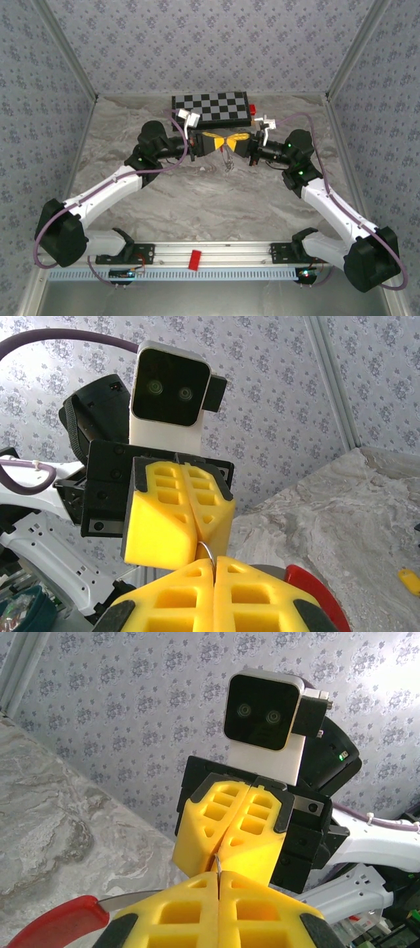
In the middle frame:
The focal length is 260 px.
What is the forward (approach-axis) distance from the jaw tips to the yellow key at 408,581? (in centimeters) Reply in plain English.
Moving straight along its axis, the tool tip reaches the level of the yellow key at 408,581 after 20.7 cm.

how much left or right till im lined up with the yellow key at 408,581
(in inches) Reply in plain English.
The sideways correction needed to align the end effector with the yellow key at 408,581 is 11.7 in to the right.

